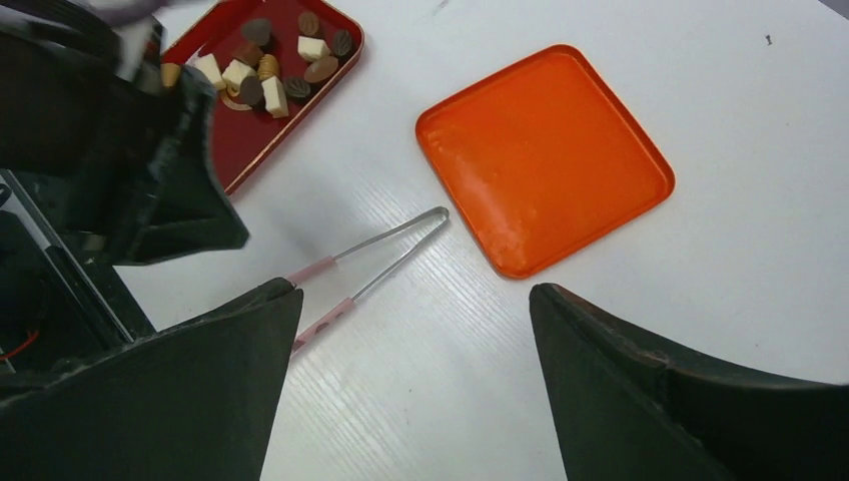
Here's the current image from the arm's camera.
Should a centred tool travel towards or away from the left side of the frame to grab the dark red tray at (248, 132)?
towards

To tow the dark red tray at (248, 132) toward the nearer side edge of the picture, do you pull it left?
yes

